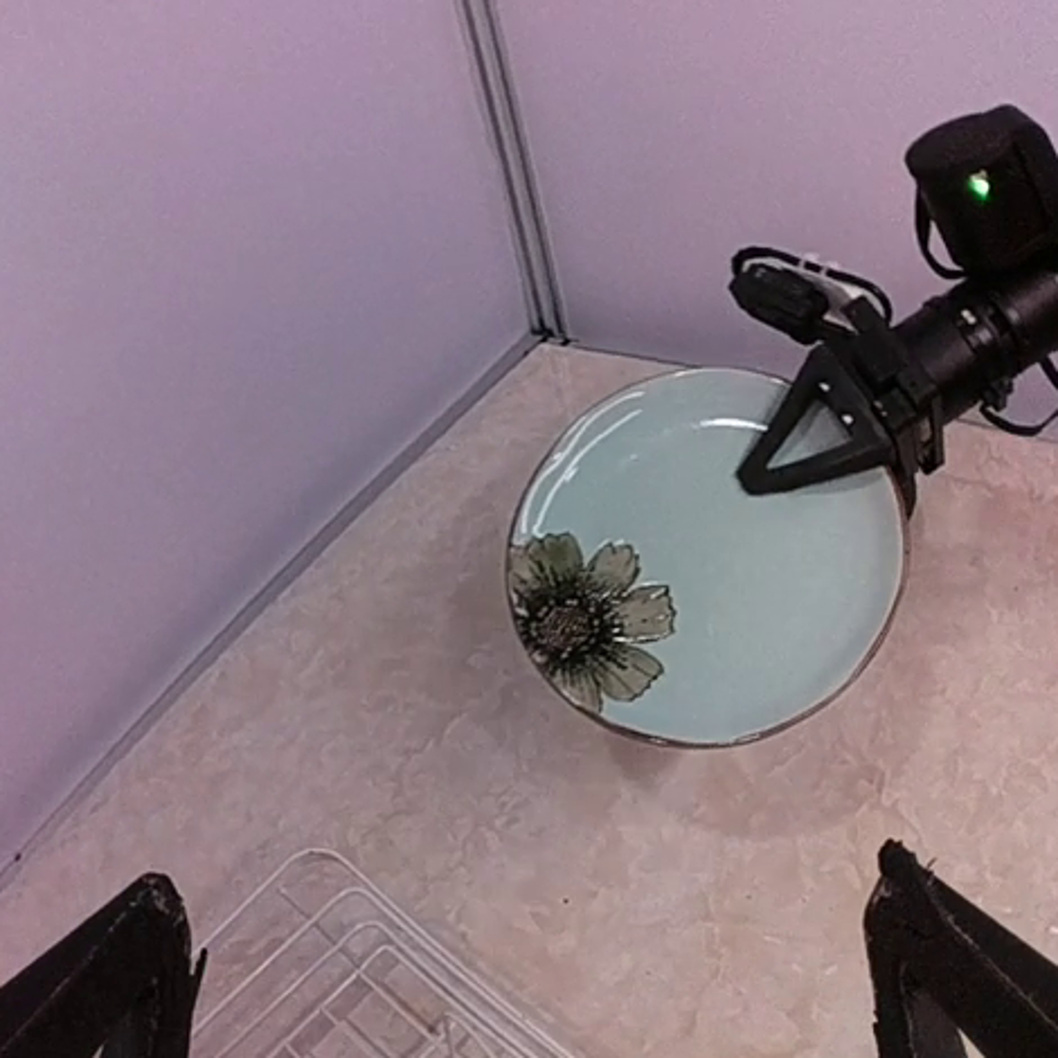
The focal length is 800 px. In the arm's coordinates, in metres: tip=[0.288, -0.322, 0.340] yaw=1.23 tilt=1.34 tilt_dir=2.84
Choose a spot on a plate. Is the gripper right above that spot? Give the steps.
Plate: at (696, 613)
Where the gripper would land: below the image
Offset right in the image: about 0.053 m
Offset up in the image: about 0.224 m
Image right, in the arm's axes = (cos(yaw), sin(yaw)) = (cos(1.23), sin(1.23)) = (0.334, 0.942)
Image up, in the arm's axes = (-sin(yaw), cos(yaw)) = (-0.942, 0.334)
Move = offset right * image right + offset up * image up = 0.053 * (0.334, 0.942) + 0.224 * (-0.942, 0.334) = (-0.193, 0.125) m
Target = tip + move = (0.288, -0.322) + (-0.193, 0.125) = (0.095, -0.197) m
Distance to move = sqrt((-0.193)^2 + 0.125^2) = 0.230 m
Lined up (within 0.02 m)? 0.230 >= 0.02, so no
